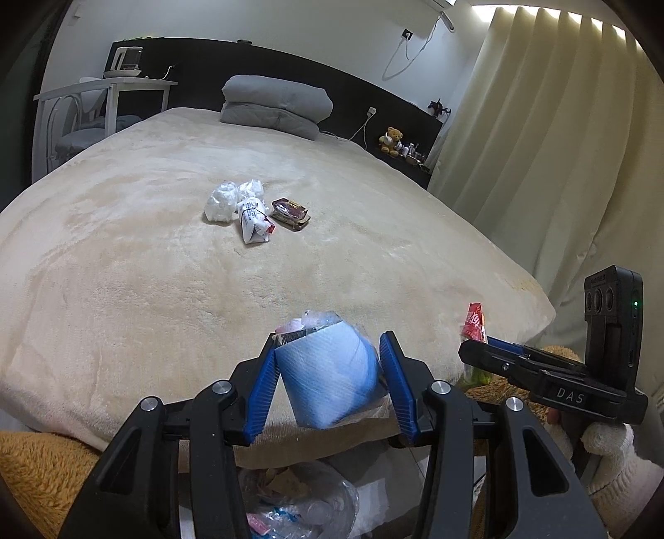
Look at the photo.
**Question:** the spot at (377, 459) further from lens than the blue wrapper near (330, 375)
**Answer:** Yes

